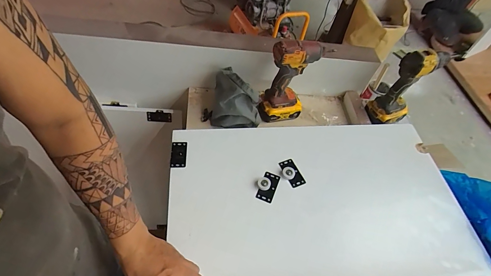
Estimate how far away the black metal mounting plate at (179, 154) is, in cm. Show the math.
Opposite edges: (179, 141), (177, 167)
Actual size ≈ 6.4 cm
Apparent size = sqrt((179 - 177)^2 + (167 - 141)^2) = 26 px
Focal length ≈ 280 px
Distance = focal length * actual size / apparent size = 280 * 6.4 / 26 = 68.9 cm
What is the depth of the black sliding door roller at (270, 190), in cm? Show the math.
Opposite edges: (271, 173), (261, 200)
Actual size ≈ 6.7 cm
Apparent size = sqrt((271 - 261)^2 + (200 - 173)^2) = 29 px
Distance = focal length * actual size / apparent size = 280 * 6.7 / 29 = 64.7 cm
